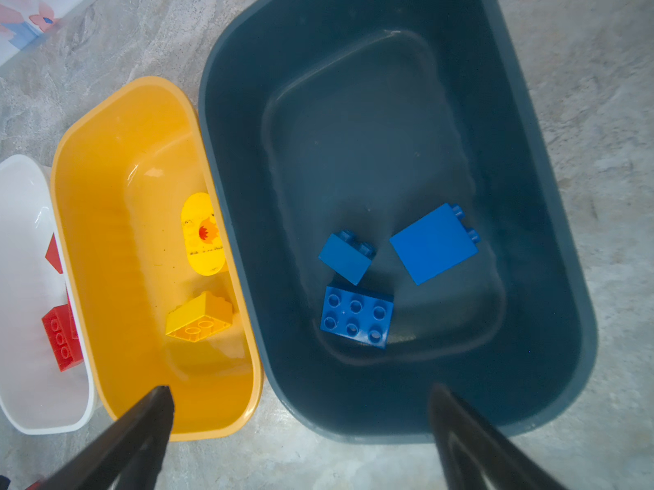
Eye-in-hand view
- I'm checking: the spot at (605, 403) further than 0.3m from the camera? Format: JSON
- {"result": false}
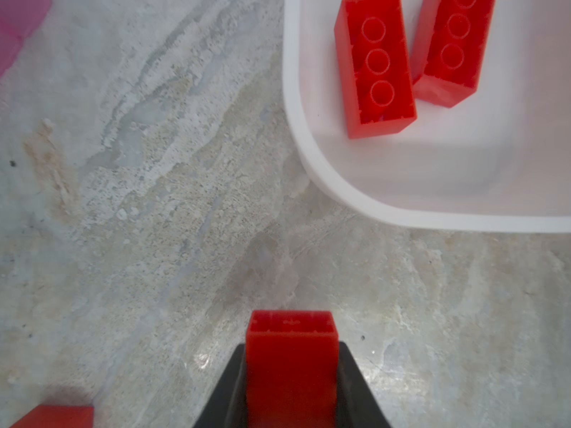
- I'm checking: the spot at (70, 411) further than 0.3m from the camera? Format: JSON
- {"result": false}
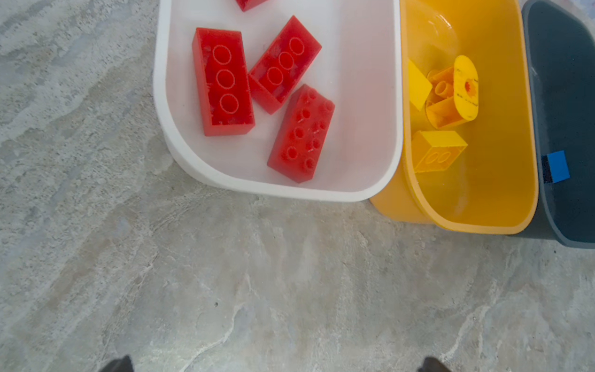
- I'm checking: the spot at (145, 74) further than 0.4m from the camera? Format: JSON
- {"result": false}
